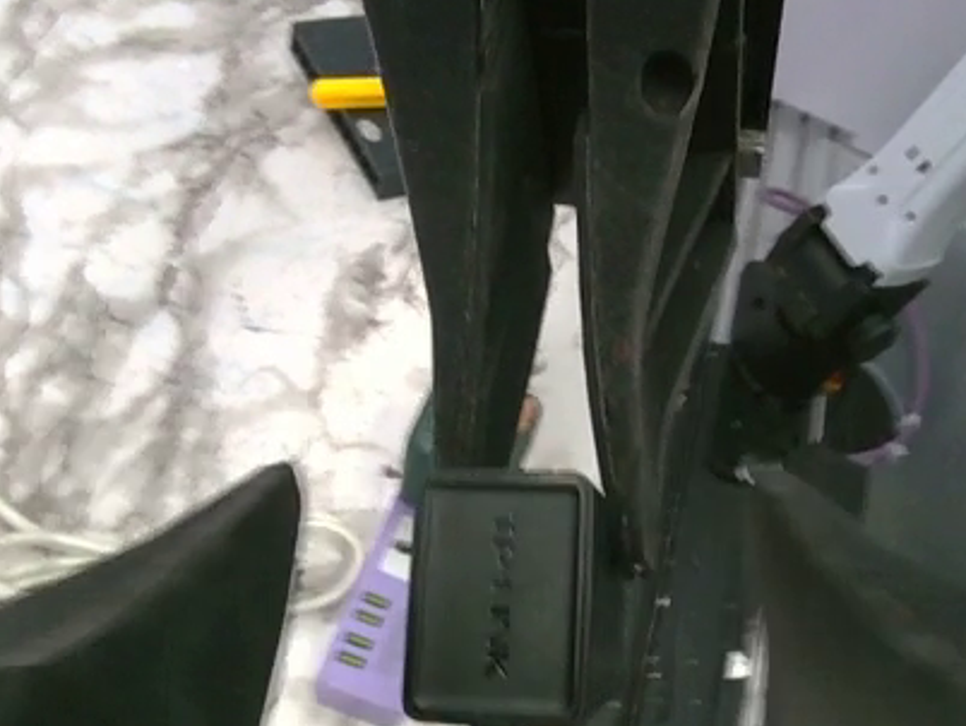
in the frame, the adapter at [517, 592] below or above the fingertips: Below.
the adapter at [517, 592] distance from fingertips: 0.9 in.
